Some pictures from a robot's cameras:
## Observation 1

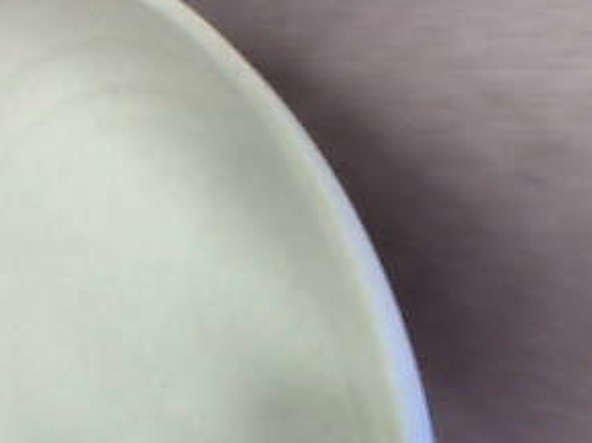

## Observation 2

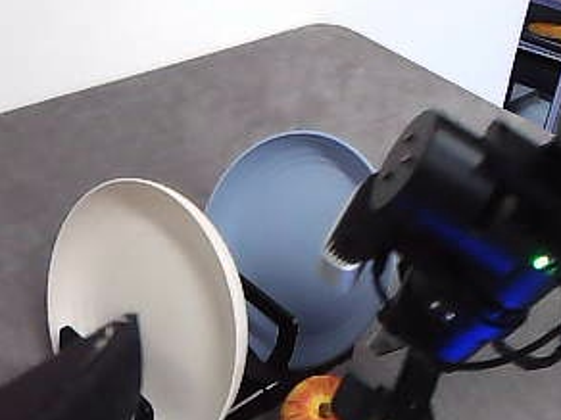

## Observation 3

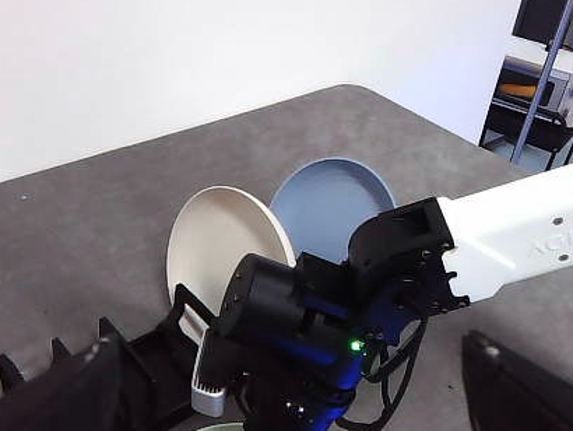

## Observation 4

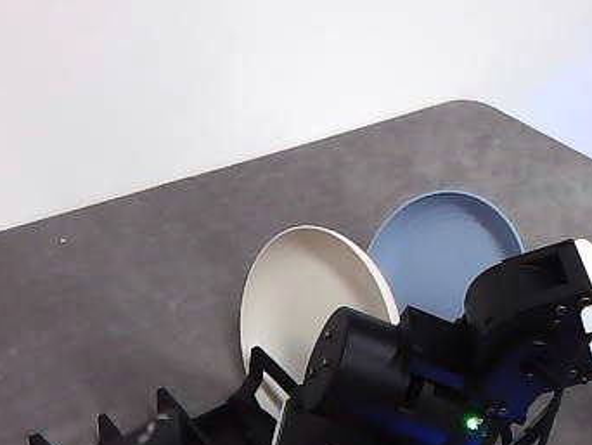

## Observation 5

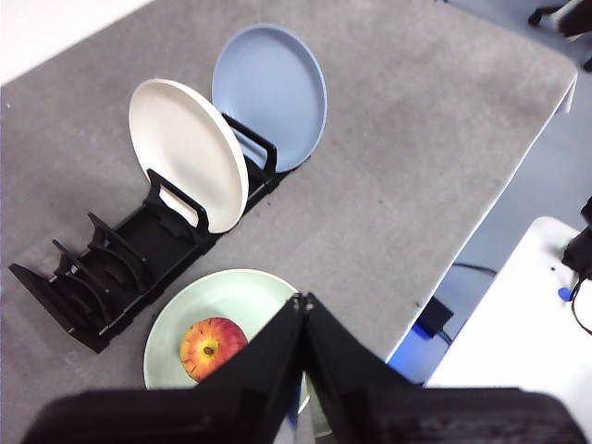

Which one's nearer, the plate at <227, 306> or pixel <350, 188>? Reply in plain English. The plate at <227, 306> is closer.
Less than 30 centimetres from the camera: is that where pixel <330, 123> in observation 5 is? no
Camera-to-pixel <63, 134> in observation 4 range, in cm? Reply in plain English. It's about 95.7 centimetres away.
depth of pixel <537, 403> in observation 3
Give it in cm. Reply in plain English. The camera is 9.9 centimetres from pixel <537, 403> in observation 3.
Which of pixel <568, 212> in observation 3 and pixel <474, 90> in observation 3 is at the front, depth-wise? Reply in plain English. Pixel <568, 212> in observation 3 is closer.
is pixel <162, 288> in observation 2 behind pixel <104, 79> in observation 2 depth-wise no
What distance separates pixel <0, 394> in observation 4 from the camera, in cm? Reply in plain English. The depth is 74.7 centimetres.
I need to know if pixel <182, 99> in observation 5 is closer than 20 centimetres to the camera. no
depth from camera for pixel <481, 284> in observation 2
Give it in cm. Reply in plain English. Estimated at 44.7 centimetres.
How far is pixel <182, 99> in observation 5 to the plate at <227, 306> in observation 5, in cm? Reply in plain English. Best guess: 25.4 centimetres.
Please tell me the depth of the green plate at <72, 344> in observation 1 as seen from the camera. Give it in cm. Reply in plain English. 21.1 centimetres, roughly.
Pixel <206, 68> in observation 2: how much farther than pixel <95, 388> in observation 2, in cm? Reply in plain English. Approximately 103.8 centimetres.
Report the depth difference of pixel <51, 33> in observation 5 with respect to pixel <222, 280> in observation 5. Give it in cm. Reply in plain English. 22.3 centimetres farther.
